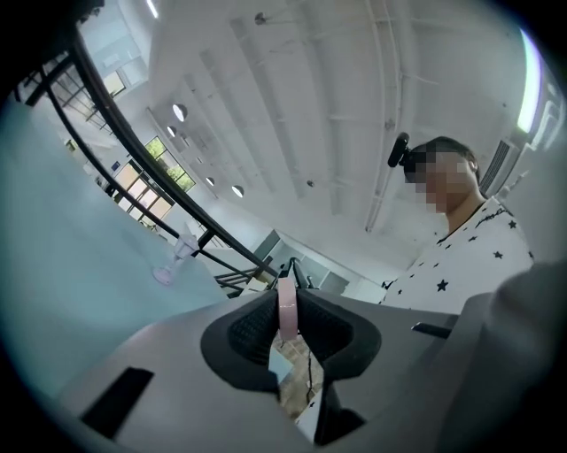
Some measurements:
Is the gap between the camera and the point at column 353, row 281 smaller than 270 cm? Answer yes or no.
No
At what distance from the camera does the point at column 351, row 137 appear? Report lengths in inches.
83.5 in
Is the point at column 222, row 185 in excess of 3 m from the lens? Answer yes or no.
Yes
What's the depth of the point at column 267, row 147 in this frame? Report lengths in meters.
3.815 m
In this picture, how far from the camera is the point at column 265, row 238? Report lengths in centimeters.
516.4 cm
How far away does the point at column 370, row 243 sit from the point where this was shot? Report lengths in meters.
3.513 m
